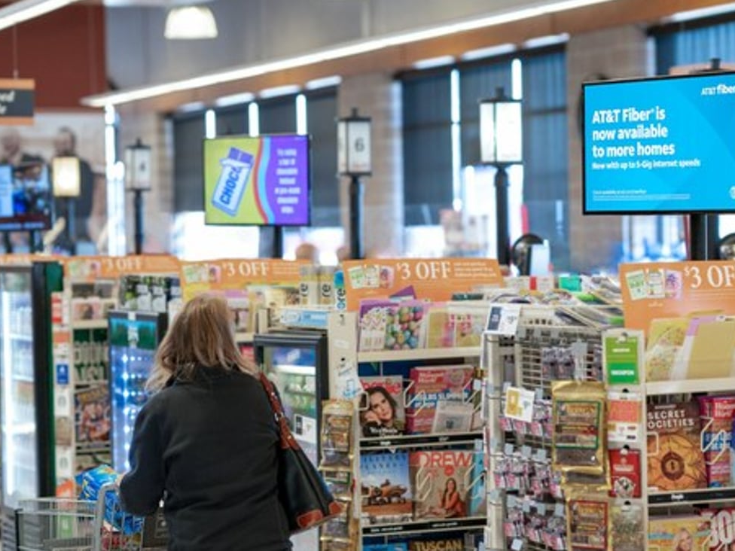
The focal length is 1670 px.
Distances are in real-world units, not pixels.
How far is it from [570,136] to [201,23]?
469 centimetres

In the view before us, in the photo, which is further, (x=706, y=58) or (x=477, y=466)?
(x=706, y=58)

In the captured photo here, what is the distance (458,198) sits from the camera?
19.0m

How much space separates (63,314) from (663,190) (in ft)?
15.4

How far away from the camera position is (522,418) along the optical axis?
5770mm

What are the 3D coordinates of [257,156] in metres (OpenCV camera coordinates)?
(-0.79, -0.85, 12.00)

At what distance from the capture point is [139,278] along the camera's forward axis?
929 centimetres

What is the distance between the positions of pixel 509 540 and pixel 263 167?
6.42m

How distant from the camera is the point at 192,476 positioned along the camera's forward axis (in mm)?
5054

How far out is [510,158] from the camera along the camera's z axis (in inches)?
498

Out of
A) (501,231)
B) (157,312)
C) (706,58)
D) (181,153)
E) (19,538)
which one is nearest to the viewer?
(19,538)

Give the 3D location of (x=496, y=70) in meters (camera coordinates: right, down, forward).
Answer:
(1.42, -2.26, 18.34)

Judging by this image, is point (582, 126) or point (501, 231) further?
point (501, 231)

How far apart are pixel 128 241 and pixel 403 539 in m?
18.9

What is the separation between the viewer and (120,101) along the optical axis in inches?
920

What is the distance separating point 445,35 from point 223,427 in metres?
12.4

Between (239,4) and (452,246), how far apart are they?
275 inches

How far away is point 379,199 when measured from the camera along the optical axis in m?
19.8

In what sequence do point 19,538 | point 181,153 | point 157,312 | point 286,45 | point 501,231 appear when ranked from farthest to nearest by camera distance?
point 181,153 → point 286,45 → point 501,231 → point 157,312 → point 19,538

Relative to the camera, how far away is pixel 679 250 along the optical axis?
14422 mm

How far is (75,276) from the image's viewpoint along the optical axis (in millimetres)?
10399

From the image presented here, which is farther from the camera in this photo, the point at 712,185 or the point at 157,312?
the point at 157,312

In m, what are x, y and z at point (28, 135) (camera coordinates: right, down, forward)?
(-5.39, -2.24, 26.53)
